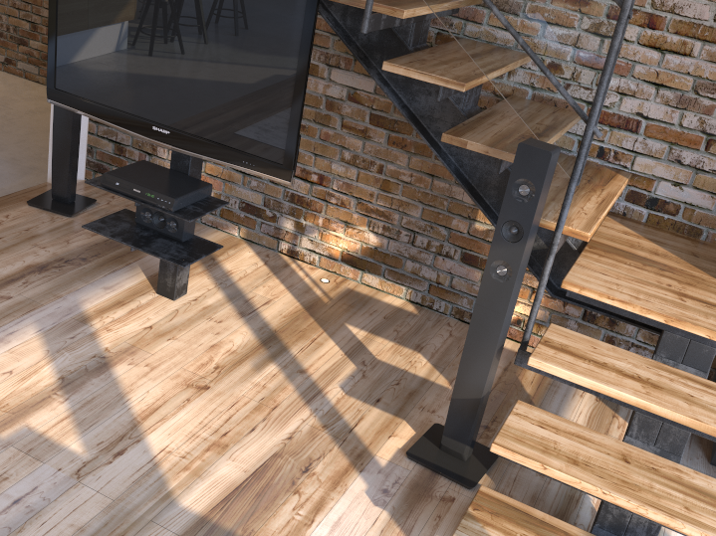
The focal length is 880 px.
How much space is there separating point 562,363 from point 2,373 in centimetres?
197

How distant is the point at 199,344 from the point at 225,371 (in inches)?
8.4

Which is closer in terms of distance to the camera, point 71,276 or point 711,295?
point 711,295

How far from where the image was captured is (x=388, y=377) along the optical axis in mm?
3667

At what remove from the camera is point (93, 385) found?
322cm

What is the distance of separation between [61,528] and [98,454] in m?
0.35

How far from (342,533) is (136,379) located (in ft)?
3.37

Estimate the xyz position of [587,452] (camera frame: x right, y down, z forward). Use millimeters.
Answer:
(705, 570, 2778)

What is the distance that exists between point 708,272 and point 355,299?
1.60 m

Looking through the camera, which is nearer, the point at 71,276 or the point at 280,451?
the point at 280,451

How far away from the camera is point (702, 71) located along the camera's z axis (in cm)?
347

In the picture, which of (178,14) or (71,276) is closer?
(178,14)

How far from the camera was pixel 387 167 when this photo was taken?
4.15 m

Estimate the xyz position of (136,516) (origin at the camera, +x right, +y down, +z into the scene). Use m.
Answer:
(-0.67, 0.75, 2.67)

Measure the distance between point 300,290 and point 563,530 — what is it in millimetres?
1882

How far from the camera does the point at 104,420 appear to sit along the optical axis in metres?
3.05

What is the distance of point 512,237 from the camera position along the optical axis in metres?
2.85

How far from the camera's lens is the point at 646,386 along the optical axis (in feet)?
9.34

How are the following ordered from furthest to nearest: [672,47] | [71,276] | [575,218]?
[71,276] → [672,47] → [575,218]

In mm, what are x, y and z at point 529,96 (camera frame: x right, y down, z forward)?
(541, -542, 2803)

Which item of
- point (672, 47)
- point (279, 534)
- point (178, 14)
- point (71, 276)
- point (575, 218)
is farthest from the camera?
point (71, 276)

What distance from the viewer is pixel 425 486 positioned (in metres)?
3.07

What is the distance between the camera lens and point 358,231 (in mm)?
4328
